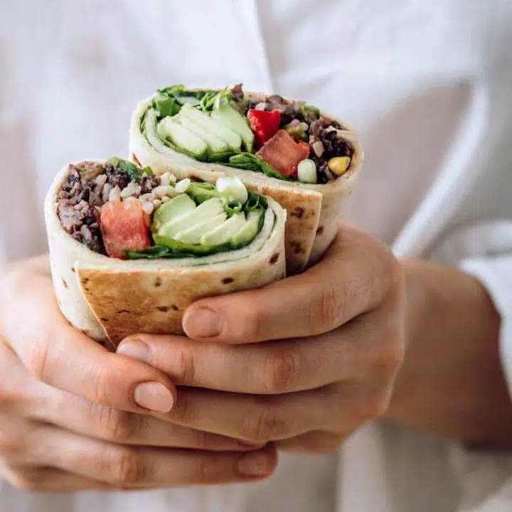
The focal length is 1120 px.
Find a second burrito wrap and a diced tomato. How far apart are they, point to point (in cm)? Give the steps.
Second burrito wrap: at (153, 246), depth: about 35.4 cm
Diced tomato: at (124, 227), depth: about 35.4 cm
Difference across the image: about 1.1 cm
Depth difference = 35.4 - 35.4 = 0.0 cm
Distance = sqrt(difference across the image^2 + depth difference^2) = sqrt(1.1^2 + 0.0^2) = 1.1 cm
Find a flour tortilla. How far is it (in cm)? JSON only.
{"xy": [151, 282], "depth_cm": 35.3}
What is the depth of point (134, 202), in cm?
35.5
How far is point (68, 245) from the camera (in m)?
0.356
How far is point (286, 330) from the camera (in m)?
0.369
